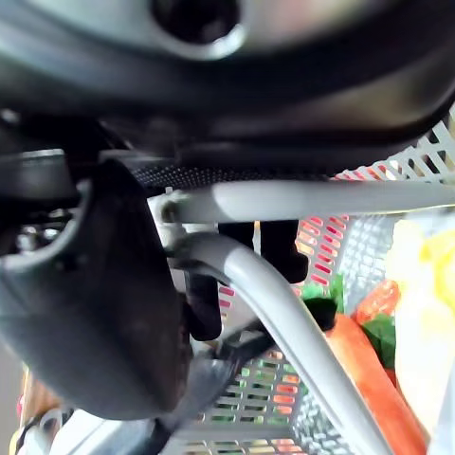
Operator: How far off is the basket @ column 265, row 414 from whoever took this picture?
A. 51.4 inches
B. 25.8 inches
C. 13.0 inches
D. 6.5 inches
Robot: C. 13.0 inches
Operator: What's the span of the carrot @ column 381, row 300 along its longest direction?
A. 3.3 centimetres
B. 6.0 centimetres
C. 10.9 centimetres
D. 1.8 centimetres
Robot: B. 6.0 centimetres
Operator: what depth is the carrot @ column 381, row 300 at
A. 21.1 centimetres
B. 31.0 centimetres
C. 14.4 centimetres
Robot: B. 31.0 centimetres
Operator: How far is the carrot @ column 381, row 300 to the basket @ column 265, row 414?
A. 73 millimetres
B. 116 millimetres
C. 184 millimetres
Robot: C. 184 millimetres
